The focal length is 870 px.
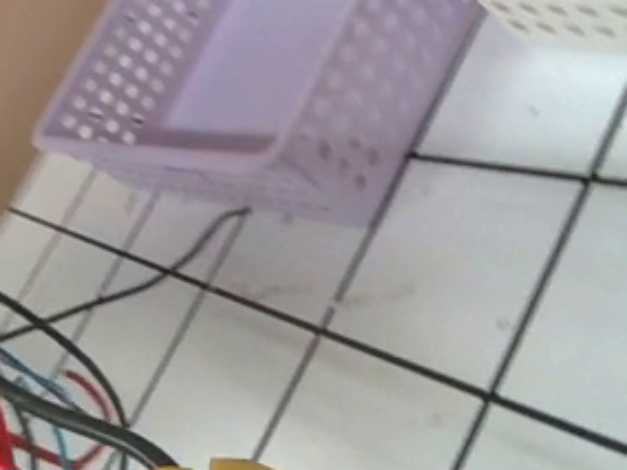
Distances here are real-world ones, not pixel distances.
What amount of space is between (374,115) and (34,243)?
352 millimetres

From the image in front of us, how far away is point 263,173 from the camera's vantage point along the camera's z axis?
405mm

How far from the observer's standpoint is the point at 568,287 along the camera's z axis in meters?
0.360

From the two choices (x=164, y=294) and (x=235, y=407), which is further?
(x=164, y=294)

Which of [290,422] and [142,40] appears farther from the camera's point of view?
[142,40]

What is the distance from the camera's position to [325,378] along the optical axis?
0.415 m

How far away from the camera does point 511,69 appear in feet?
1.434

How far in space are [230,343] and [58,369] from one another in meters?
0.155

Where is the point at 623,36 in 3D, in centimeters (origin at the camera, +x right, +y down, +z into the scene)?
(12.8, -8.3, 37.9)

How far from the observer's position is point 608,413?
1.072ft

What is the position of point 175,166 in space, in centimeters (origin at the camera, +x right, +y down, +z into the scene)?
(-7.0, -3.5, 43.7)

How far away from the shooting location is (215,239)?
520 millimetres

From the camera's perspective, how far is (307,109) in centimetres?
39.0

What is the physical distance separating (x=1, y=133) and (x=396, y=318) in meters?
0.523

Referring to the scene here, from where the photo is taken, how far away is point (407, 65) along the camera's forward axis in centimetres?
43.6

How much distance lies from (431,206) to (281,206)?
0.088m

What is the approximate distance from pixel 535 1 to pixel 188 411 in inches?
10.38

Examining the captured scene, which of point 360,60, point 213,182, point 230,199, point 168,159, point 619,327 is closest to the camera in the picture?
point 619,327

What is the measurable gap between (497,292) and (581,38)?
0.119 meters

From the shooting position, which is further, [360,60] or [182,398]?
[182,398]

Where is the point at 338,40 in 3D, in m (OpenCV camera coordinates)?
(0.011, -0.088, 0.396)

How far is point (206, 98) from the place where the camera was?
604 mm

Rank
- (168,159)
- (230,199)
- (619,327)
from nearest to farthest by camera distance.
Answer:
(619,327), (168,159), (230,199)
